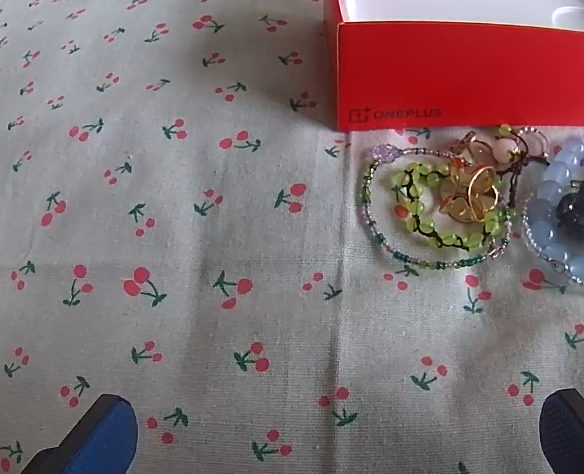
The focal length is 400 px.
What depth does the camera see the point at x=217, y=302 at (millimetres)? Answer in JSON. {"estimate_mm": 171}
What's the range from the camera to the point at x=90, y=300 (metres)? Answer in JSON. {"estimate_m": 0.176}
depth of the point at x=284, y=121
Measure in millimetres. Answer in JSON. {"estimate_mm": 212}
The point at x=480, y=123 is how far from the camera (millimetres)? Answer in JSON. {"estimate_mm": 203}
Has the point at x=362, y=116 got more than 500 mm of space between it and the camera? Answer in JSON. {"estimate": false}
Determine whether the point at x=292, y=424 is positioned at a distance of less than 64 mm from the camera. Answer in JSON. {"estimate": false}
